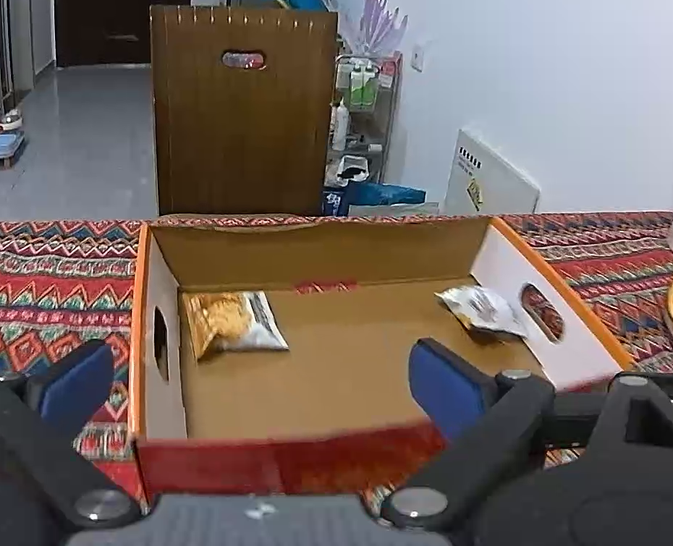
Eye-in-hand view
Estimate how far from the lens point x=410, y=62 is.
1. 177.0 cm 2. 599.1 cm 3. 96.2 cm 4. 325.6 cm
1.
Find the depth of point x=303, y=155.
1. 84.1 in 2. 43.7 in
2.
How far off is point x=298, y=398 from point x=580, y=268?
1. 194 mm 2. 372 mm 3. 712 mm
2.
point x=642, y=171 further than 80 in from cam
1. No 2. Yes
1.
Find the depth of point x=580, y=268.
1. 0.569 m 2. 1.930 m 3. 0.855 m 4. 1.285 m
1.
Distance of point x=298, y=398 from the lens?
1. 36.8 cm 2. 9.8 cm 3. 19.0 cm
1.
